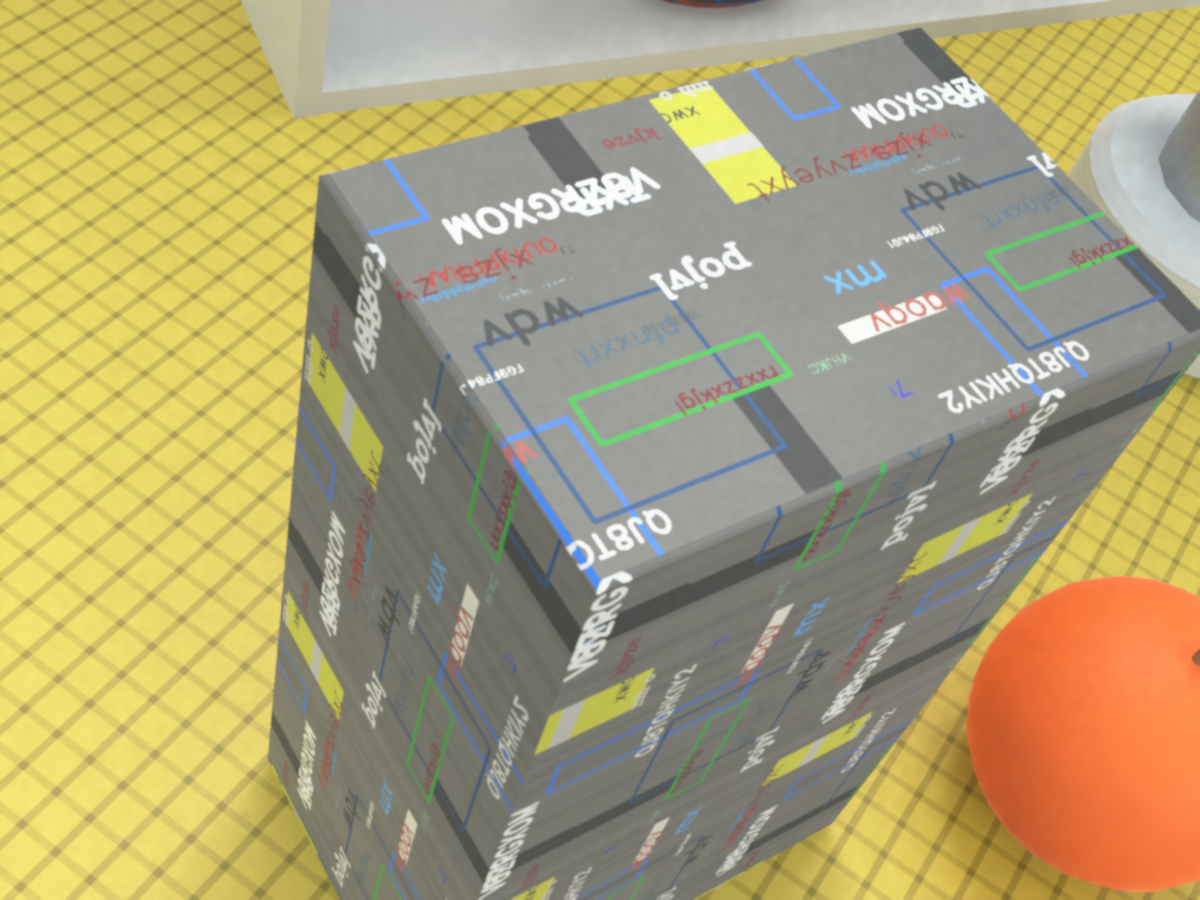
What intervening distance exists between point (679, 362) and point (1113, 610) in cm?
15.6

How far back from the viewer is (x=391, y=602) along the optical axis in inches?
7.97

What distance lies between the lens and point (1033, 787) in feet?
0.940

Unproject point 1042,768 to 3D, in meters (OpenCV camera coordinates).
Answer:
(0.082, 0.059, 0.284)

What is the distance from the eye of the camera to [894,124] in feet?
0.669

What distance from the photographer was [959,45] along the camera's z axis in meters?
0.488

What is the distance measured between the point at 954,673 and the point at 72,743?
0.607ft

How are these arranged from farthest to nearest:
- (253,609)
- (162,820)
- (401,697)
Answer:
(253,609) > (162,820) > (401,697)

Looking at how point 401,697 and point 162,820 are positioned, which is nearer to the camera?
point 401,697

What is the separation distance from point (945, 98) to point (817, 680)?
0.083m

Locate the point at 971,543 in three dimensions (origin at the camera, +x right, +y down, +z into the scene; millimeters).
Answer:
(50, 13, 207)

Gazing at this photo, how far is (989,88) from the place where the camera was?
47.7 cm

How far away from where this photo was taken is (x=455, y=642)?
0.613ft

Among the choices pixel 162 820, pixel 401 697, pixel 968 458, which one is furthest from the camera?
pixel 162 820

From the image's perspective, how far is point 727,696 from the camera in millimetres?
201

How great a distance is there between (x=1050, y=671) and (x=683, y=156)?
0.144m

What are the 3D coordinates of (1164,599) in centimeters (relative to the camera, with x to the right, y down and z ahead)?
(10.8, 2.9, 29.4)

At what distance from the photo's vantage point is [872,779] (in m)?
0.319

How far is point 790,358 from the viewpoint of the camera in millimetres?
174

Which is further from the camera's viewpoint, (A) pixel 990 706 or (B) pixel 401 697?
(A) pixel 990 706

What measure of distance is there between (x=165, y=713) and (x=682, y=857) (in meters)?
0.105

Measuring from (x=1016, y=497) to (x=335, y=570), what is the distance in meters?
0.095
